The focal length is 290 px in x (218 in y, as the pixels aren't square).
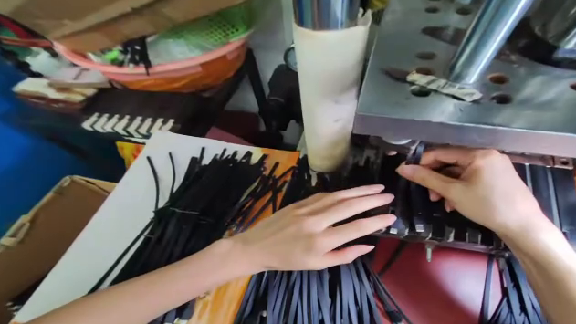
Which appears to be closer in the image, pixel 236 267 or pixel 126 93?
pixel 236 267

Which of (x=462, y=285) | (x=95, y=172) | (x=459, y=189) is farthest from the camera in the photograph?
(x=95, y=172)

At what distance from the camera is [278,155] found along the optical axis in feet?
1.48

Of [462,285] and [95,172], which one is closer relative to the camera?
[462,285]

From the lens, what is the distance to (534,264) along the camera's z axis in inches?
7.41

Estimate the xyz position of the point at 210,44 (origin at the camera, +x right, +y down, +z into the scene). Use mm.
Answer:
(-134, -271, 610)

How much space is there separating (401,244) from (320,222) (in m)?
0.16

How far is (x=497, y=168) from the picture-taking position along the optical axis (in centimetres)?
22.3

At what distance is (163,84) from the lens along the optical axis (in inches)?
23.79

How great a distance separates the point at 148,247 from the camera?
33.6cm

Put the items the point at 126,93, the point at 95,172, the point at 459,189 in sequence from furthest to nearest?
the point at 95,172
the point at 126,93
the point at 459,189

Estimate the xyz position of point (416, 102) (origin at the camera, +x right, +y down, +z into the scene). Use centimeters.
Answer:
(8.1, -4.8, 18.5)

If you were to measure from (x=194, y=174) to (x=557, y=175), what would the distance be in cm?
45.1

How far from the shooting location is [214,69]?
0.62m

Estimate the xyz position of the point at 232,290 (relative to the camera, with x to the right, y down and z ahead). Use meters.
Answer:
(-0.066, 0.199, 0.313)

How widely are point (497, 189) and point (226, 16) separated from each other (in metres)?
0.55

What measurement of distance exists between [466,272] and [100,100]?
0.77 meters

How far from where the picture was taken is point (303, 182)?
1.366 feet

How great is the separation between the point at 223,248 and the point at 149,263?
121 millimetres

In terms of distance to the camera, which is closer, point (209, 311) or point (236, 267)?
point (236, 267)

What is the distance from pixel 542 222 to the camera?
0.19 metres

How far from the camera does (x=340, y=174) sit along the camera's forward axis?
417 millimetres

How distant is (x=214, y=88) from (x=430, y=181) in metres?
0.54
